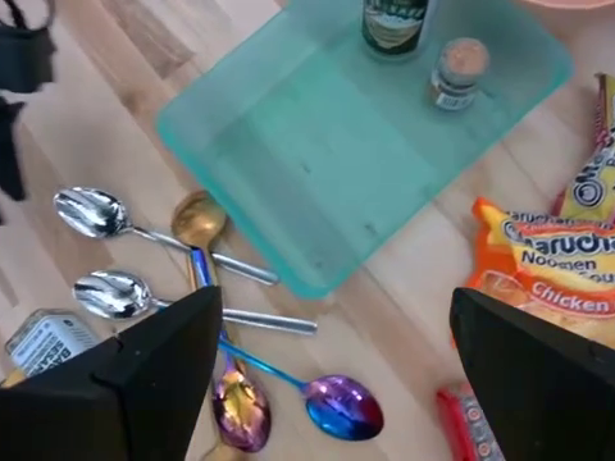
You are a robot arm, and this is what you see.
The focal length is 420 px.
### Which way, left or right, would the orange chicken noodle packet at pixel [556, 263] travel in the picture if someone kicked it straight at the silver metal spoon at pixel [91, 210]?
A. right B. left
B

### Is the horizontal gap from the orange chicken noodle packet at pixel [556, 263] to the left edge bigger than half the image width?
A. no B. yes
B

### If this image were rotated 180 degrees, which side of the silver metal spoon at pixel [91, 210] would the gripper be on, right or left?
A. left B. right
A

